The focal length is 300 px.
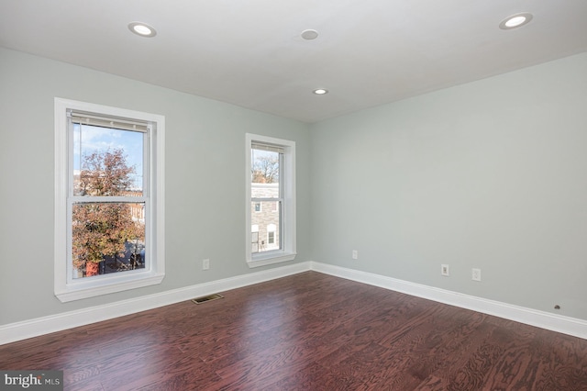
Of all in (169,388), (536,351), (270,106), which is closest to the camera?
(169,388)

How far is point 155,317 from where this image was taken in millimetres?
3105

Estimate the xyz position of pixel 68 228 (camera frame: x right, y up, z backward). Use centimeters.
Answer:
(-220, -32, -291)

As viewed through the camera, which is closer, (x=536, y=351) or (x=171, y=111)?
(x=536, y=351)

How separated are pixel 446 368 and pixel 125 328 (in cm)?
279

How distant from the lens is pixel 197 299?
3.62 metres

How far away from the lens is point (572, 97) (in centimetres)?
271

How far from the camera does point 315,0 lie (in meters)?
1.94

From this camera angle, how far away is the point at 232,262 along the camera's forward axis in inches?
160

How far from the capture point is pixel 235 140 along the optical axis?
4133 millimetres

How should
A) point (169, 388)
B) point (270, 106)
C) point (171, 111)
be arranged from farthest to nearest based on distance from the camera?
point (270, 106)
point (171, 111)
point (169, 388)

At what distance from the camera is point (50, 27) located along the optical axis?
224 cm

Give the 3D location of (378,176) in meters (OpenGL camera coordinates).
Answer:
(1.19, 0.26, -4.18)

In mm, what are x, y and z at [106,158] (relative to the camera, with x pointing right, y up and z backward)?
(-2011, 400, -3209)

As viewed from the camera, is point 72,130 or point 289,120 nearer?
point 72,130

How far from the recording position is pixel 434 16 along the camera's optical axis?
213 centimetres

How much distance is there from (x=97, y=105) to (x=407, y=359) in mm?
3658

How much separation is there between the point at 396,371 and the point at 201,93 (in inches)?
137

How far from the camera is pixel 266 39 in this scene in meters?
2.41

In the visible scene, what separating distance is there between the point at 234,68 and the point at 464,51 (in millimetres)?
2120

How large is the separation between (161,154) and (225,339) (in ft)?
6.99

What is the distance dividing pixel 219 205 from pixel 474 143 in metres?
3.13

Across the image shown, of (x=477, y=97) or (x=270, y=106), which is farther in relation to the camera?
(x=270, y=106)
